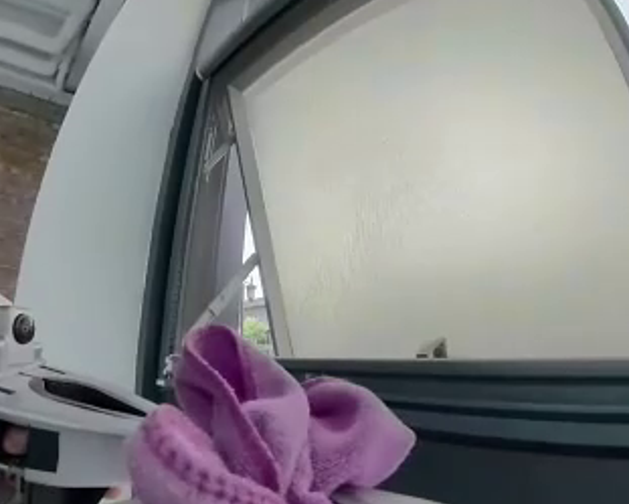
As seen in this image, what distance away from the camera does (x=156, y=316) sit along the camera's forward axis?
0.559 meters

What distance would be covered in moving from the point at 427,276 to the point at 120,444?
0.472 m

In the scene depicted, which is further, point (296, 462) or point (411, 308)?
point (411, 308)

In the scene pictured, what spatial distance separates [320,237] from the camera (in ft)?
2.047

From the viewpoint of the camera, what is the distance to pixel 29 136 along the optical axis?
1.308 meters

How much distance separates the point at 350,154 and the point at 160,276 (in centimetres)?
45.2

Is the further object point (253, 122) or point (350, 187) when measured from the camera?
point (253, 122)

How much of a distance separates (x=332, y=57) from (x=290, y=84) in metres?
0.123

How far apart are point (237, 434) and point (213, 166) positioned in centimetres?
75.6

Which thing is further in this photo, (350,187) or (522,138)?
(350,187)

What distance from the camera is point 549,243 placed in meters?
0.382

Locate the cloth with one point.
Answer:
[243, 490]

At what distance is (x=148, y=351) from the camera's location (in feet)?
1.716

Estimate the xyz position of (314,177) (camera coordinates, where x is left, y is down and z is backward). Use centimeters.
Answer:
(-0.1, -15.6, -65.0)

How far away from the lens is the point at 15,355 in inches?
4.38

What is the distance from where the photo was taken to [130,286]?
1.848 ft

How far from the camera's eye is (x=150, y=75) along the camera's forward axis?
2.374 ft

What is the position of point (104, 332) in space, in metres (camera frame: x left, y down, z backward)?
(0.409, 0.141, -0.496)
